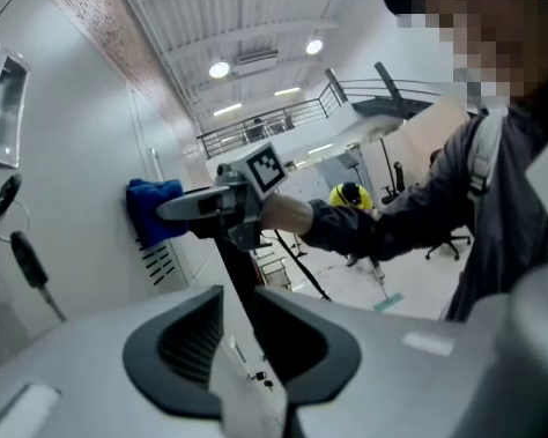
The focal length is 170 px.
more distant: the cloth located at 148,212 or the point at 221,73 - the point at 221,73
which farther the point at 149,221 vs the point at 280,214 - the point at 280,214
which nearer the point at 182,213 vs the point at 368,267 - the point at 182,213
the point at 274,101 z-depth - 4.84 metres
the point at 380,93 z distance from camera - 3.29 metres
